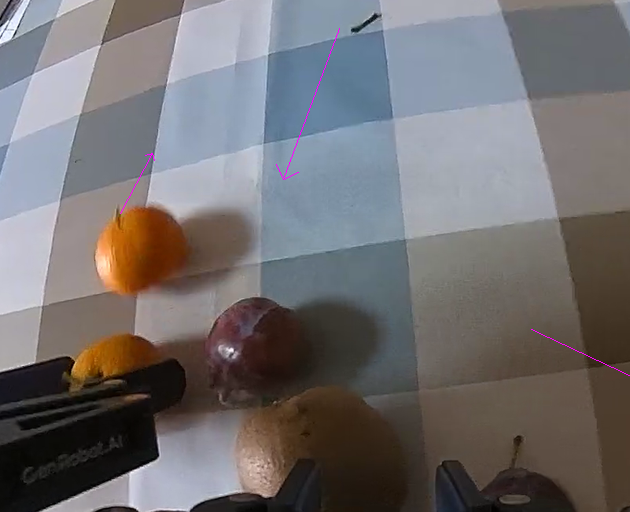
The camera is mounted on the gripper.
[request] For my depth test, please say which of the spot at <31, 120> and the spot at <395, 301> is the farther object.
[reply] spot at <31, 120>
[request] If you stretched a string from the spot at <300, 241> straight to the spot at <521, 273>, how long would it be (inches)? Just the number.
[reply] 3.7
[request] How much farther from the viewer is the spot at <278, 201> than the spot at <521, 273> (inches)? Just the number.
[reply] 1.9
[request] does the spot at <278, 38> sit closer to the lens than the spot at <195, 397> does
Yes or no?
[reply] no
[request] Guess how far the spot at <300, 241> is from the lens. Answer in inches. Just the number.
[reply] 10.1
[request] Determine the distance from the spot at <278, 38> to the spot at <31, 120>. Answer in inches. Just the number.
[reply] 7.1
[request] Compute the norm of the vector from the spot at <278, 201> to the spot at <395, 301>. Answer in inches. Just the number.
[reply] 2.9
